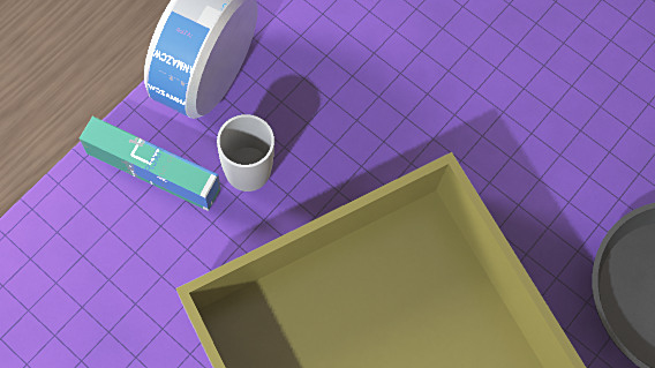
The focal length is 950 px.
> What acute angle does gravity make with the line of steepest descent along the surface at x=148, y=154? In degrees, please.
90 deg
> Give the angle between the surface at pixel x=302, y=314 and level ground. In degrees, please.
0 deg
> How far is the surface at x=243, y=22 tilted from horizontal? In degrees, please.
90 deg
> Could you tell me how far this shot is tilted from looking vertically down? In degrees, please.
20 deg
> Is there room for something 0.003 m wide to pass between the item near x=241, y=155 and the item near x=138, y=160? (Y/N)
Y
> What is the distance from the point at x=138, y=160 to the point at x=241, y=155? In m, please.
0.065 m
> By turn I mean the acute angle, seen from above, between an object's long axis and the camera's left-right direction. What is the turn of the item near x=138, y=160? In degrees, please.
25 deg
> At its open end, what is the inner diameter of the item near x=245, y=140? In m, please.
0.030 m
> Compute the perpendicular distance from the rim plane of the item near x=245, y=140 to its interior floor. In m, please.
0.043 m
